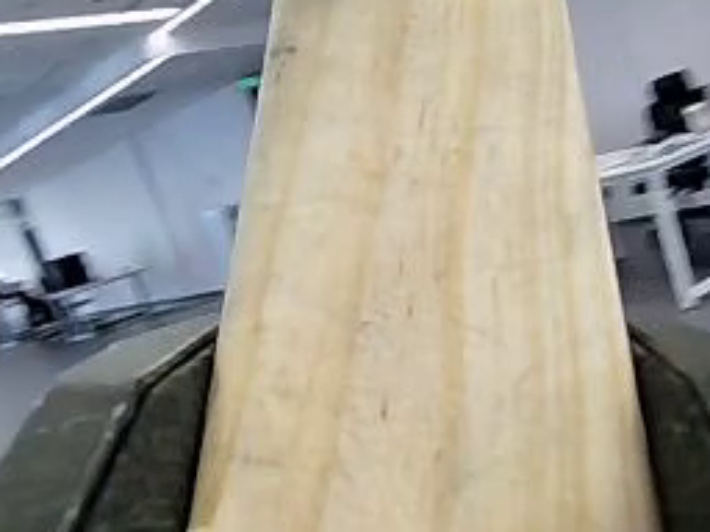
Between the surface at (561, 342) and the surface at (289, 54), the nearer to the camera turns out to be the surface at (561, 342).
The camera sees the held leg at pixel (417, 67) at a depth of 0.101 m.
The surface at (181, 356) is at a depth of 0.083 m.
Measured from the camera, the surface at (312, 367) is 0.083 m away.
